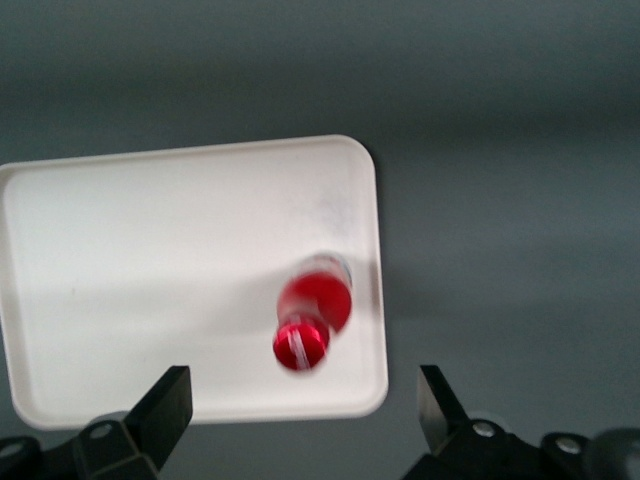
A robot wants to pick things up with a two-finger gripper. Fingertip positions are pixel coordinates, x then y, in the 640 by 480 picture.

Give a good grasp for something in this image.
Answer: [[264, 305], [351, 329]]

